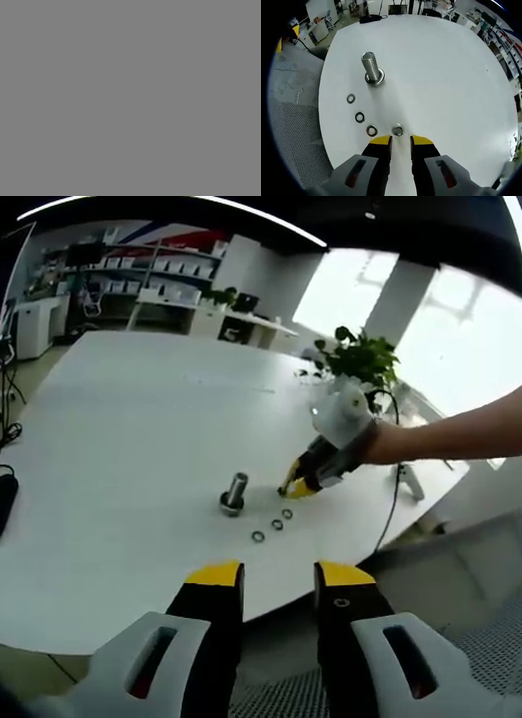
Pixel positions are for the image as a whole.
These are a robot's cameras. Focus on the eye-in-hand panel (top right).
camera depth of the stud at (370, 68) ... 117 mm.
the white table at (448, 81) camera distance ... 167 mm.
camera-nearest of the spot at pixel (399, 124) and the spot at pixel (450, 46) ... The spot at pixel (399, 124).
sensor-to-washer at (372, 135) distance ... 130 mm.
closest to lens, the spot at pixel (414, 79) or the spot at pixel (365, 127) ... The spot at pixel (365, 127).
